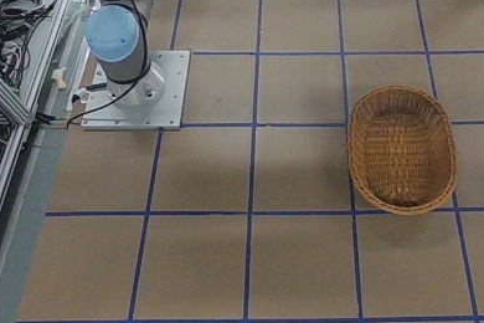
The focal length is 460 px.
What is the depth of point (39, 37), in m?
2.199
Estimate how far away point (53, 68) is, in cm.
222.1
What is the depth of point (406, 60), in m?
1.287
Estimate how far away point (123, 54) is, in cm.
103.8
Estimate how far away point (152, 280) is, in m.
0.989
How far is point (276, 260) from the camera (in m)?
1.009
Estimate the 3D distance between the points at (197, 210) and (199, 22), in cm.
59.4
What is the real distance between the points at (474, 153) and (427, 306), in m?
0.402
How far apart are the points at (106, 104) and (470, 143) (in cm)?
94.5
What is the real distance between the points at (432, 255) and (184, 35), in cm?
91.0
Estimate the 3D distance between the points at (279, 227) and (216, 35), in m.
0.621
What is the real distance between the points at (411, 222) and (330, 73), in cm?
46.6
